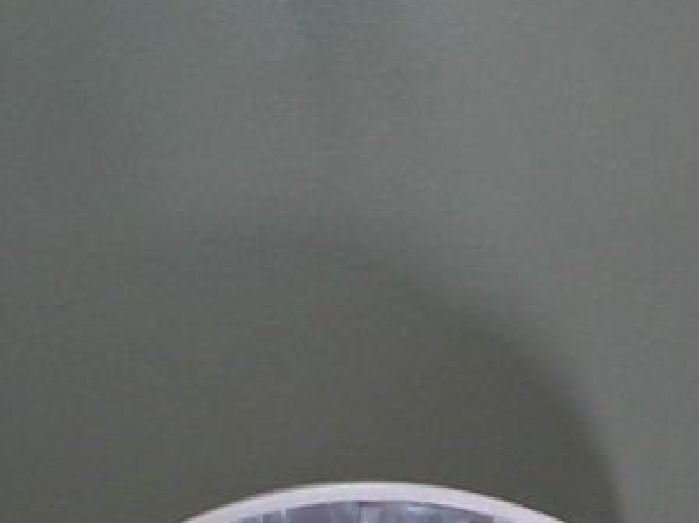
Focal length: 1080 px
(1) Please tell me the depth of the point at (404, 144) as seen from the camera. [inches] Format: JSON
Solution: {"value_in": 12.8}
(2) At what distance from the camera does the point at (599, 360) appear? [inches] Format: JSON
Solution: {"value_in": 13.1}
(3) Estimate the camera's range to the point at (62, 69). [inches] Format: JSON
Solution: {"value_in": 12.5}
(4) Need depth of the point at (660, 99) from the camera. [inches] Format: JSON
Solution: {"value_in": 13.0}
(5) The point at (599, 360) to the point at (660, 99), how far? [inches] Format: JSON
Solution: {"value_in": 3.1}
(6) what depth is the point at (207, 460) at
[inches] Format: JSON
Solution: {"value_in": 12.7}
